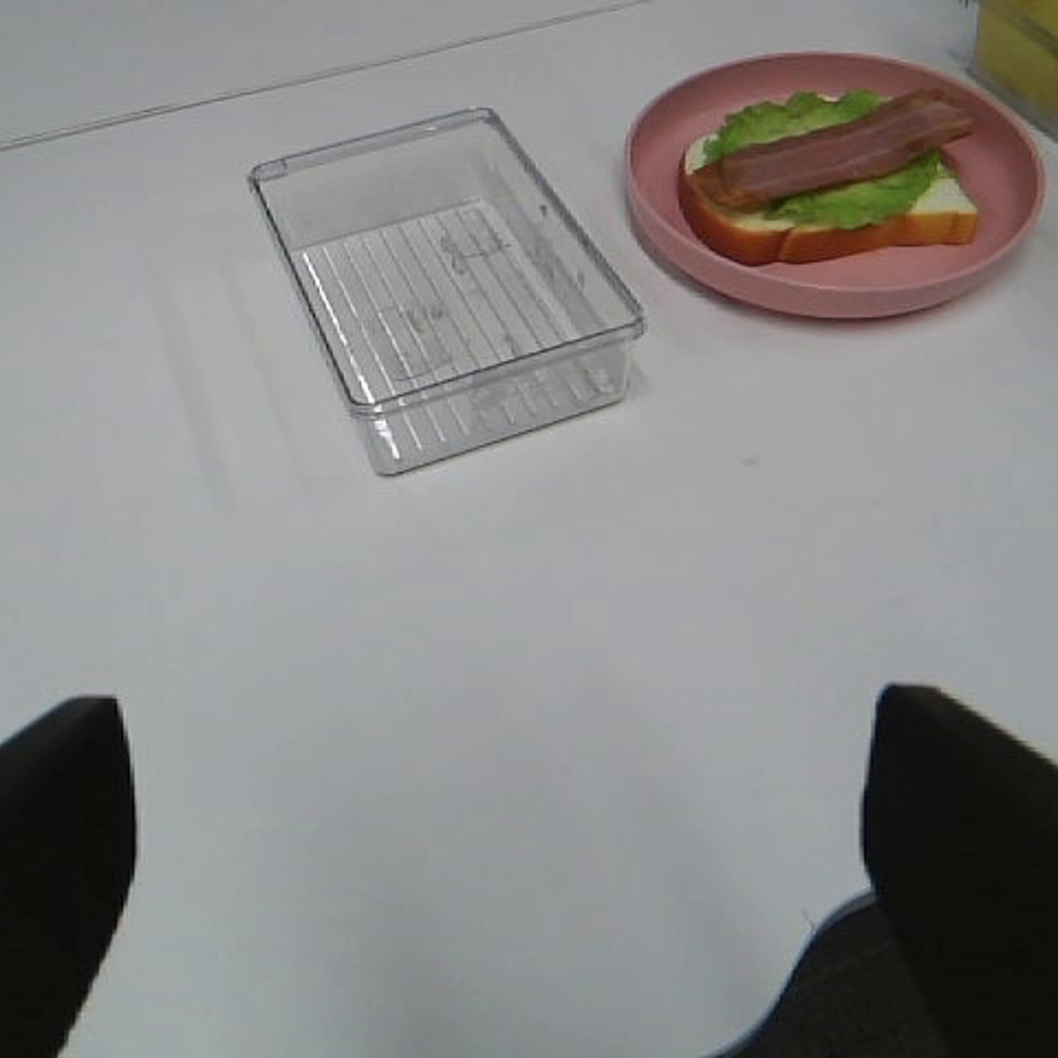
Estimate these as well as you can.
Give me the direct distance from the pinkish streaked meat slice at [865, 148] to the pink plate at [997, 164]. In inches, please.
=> Somewhere around 2.9 in.
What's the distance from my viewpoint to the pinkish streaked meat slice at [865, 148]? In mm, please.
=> I'd say 556 mm.
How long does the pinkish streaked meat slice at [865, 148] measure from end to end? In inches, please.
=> 5.7 in, roughly.
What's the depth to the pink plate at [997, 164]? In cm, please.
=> 56.9 cm or so.
